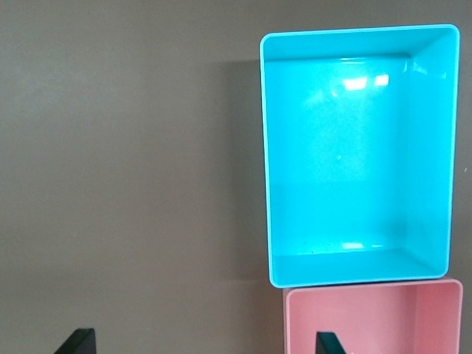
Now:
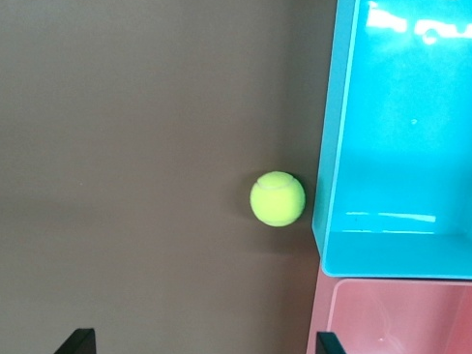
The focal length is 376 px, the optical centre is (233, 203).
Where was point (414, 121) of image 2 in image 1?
[339, 157]
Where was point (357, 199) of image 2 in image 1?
[304, 226]
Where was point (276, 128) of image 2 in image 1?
[227, 173]
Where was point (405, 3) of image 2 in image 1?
[313, 69]
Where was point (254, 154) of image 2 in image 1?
[213, 196]
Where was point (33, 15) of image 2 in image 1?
[33, 108]
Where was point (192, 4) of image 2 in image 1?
[152, 87]
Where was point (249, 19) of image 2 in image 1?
[195, 94]
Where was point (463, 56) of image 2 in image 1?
[367, 103]
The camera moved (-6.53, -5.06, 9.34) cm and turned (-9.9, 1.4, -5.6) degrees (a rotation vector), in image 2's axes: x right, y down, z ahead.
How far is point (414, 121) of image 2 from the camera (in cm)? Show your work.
In image 1: (339, 157)
Lens distortion: small
With the camera's turn undone = (339, 157) rotated by (9.9, -1.4, 5.6) degrees = (340, 100)
Parallax in x = 340 − 414 = -74 px
Pixels from centre = 340 − 233 = 107 px
Depth = (focal length × move right − pixels from centre × move ahead) ÷ parallax = (376 × (-6.53) − 107 × 9.34) ÷ (-74) = (-2455.28 − 999.38) ÷ (-74) = -3454.66 ÷ (-74) = 46.7 cm
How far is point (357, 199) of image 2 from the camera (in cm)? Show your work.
In image 1: (304, 226)
Lens distortion: small
With the camera's turn undone = (304, 226) rotated by (9.9, -1.4, 5.6) degrees = (295, 167)
Parallax in x = 295 − 357 = -62 px
Pixels from centre = 295 − 233 = 62 px
Depth = (focal length × move right − pixels from centre × move ahead) ÷ parallax = (376 × (-6.53) − 62 × 9.34) ÷ (-62) = (-2455.28 − 579.08) ÷ (-62) = -3034.36 ÷ (-62) = 48.9 cm
